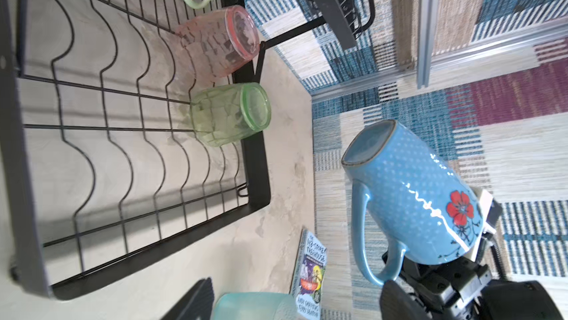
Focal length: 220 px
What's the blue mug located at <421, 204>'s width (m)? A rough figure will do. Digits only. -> 0.09
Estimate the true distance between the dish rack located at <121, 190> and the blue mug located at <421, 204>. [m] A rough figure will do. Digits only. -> 0.30
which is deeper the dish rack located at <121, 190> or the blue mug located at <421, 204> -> dish rack
